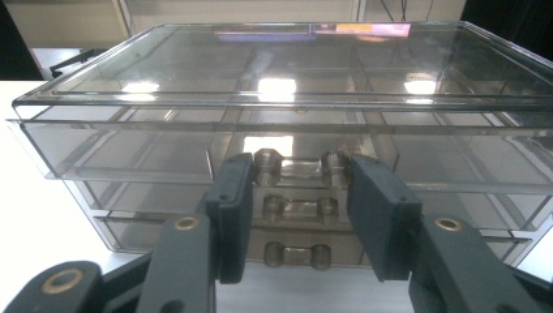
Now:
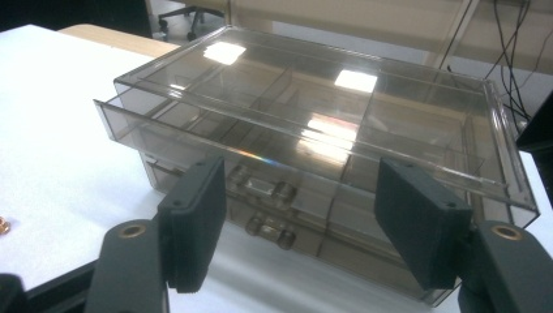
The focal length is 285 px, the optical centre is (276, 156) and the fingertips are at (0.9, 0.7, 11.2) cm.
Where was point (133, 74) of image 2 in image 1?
[47, 90]
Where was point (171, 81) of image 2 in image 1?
[113, 87]
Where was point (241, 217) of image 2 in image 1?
[256, 249]
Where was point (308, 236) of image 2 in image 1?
[345, 243]
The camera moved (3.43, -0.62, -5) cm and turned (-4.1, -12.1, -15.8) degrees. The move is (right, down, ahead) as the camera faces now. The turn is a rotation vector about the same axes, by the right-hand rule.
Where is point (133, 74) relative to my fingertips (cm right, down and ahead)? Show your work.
Match in image 1: (47, 90)
Lens distortion: small
Without the rotation = (47, 90) rotated by (4.1, 12.1, 15.8) degrees = (153, 31)
Disparity in y = 31 − 74 = -43 px
Pixels from centre = 31 − 156 = -125 px
Depth = (focal length × move down − pixels from centre × move ahead) / disparity = (285 × (-0.62) − (-125) × (-5)) / (-43) = (-176.7 − 625) / (-43) = -801.7 / (-43) = 18.6 cm
Right of the camera = (x − centre x) × depth / focal length = (133 − 276) × 18.6 / 285 = -9.3 cm
Down from the camera = (y − centre y) × depth / focal length = (74 − 156) × 18.6 / 285 = -5.4 cm
From the fingertips = (right, down, depth) − fingertips = (-9.3, -5.4, 18.6) − (0.9, 0.7, 11.2) = (-10.2, -6.1, 7.4) cm
Between the fingers? no
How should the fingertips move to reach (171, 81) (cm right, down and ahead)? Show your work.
Match in image 1: (113, 87)
Lens distortion: small
Without the rotation = (113, 87) rotated by (4.1, 12.1, 15.8) degrees = (207, 40)
Disparity in y = 40 − 81 = -41 px
Pixels from centre = 40 − 156 = -116 px
Depth = (focal length × move down − pixels from centre × move ahead) / disparity = (285 × (-0.62) − (-116) × (-5)) / (-41) = (-176.7 − 580) / (-41) = -756.7 / (-41) = 18.5 cm
Right of the camera = (x − centre x) × depth / focal length = (171 − 276) × 18.5 / 285 = -6.8 cm
Down from the camera = (y − centre y) × depth / focal length = (81 − 156) × 18.5 / 285 = -4.9 cm
From the fingertips = (right, down, depth) − fingertips = (-6.8, -4.9, 18.5) − (0.9, 0.7, 11.2) = (-7.7, -5.6, 7.3) cm
Between the fingers? no
